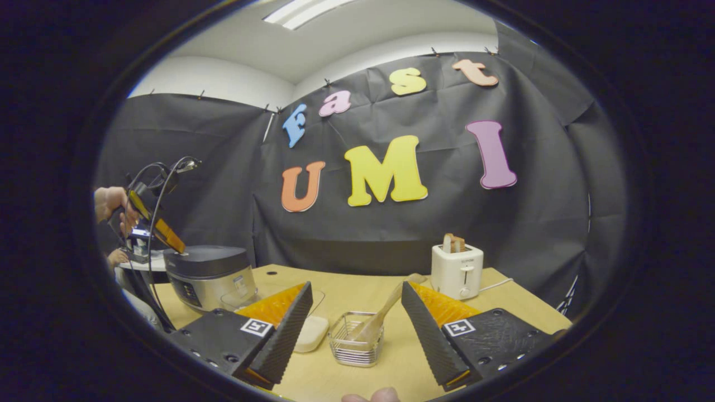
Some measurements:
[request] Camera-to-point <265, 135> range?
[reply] About 120.3cm.
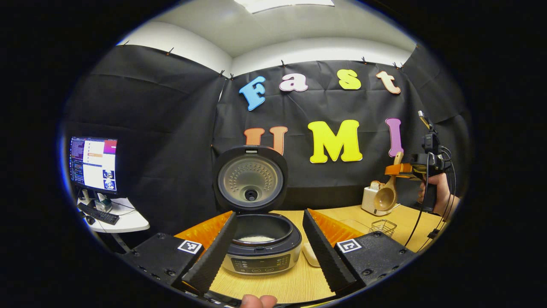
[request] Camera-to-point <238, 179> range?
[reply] About 38.0cm.
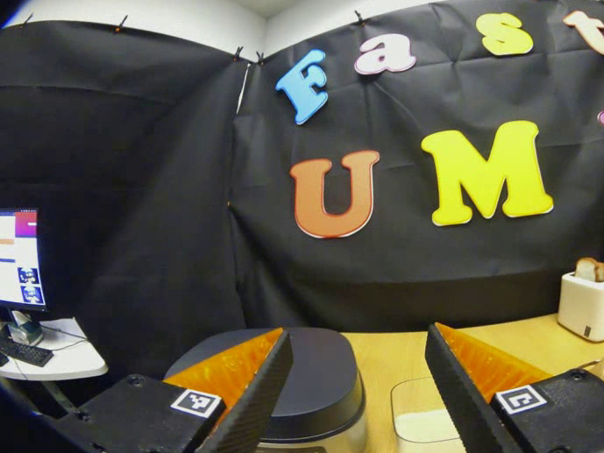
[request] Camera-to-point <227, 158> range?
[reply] About 107.7cm.
